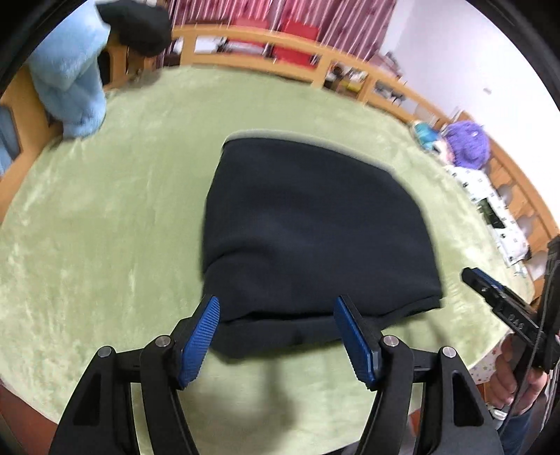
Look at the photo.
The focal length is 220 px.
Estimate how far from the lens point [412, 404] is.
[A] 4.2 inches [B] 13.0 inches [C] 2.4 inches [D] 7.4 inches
[D] 7.4 inches
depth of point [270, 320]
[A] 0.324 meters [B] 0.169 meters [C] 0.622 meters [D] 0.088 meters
[B] 0.169 meters
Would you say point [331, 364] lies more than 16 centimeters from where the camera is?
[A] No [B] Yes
[B] Yes
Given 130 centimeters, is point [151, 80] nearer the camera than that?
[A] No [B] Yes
[B] Yes
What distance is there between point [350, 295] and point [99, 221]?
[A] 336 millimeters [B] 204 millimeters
[A] 336 millimeters
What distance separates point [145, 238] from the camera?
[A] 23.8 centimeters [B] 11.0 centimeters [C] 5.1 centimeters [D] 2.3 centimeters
[A] 23.8 centimeters
